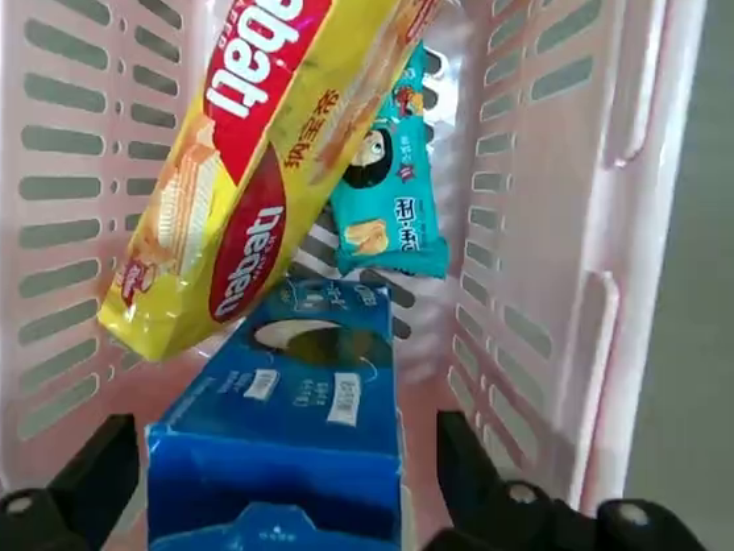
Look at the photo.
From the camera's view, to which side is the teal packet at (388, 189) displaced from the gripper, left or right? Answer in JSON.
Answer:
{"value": "right"}
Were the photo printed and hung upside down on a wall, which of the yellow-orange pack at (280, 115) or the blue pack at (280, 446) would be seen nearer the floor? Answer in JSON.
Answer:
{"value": "the yellow-orange pack"}
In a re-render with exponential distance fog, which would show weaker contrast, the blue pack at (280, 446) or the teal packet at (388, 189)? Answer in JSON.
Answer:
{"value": "the teal packet"}
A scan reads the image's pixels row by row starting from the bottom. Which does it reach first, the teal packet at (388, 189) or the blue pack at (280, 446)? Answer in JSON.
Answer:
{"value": "the blue pack"}
